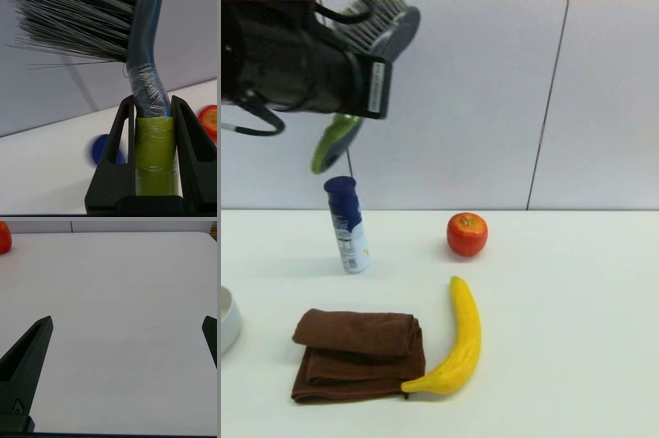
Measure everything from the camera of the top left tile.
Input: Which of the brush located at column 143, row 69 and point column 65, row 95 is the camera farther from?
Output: Point column 65, row 95
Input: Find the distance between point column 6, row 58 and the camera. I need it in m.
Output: ~0.362m
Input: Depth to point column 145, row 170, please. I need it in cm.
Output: ~10.0cm
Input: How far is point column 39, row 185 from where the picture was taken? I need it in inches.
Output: ~18.3in
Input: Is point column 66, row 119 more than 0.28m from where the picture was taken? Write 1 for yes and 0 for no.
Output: 1
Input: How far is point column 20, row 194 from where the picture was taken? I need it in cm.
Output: ~46.7cm
